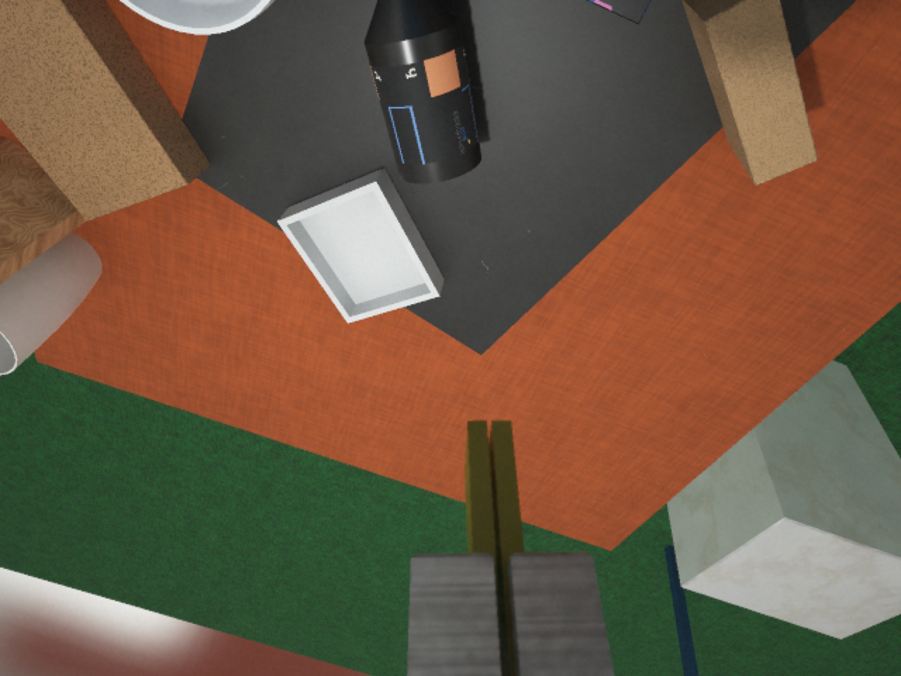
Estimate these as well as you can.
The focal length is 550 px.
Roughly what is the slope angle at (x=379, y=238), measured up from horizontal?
0 degrees.
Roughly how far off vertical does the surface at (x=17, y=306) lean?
1 degree.
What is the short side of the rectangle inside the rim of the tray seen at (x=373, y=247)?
0.09 metres.
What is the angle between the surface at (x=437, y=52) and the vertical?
52 degrees.
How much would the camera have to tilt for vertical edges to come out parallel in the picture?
49 degrees.
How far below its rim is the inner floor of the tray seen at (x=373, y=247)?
0.02 metres.
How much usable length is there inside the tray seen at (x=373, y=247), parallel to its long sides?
0.11 metres.
